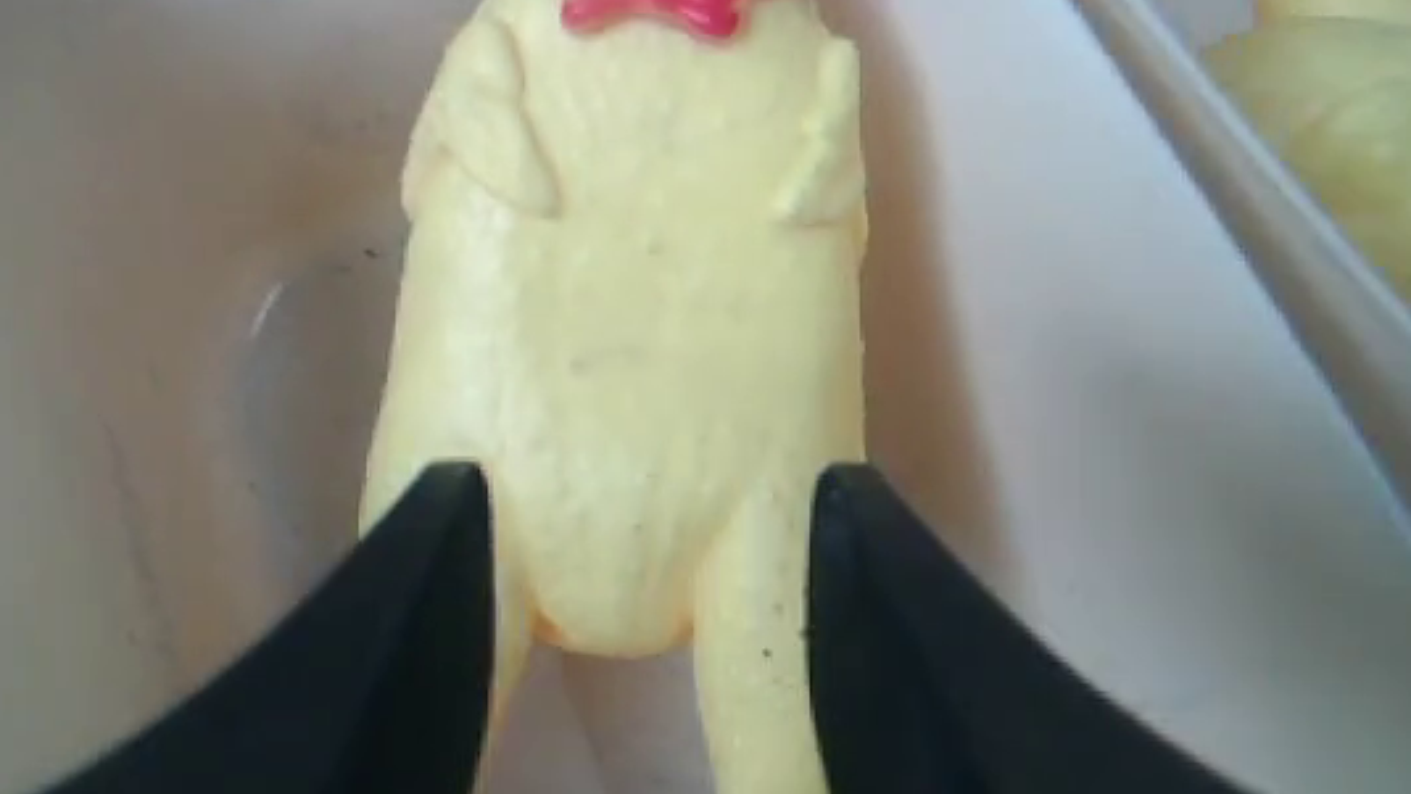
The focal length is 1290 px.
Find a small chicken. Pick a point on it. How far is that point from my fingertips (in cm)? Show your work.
Where the fingertips would meet: at (660, 553), depth ≈ 12.0 cm
Small chicken: at (626, 325), depth ≈ 21.8 cm
Ahead = object depth − fingertip depth = 21.8 − 12.0 = 9.8 cm
Right of the fingertips ≈ -0.4 cm
Down from the fingertips ≈ -1.2 cm
Straight-line distance = √(ahead² + right² + down²) = √(9.8² + (-0.4)² + (-1.2)²) = 9.9 cm
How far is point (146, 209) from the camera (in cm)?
26.7
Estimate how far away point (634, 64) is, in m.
0.212
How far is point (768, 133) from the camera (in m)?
0.215
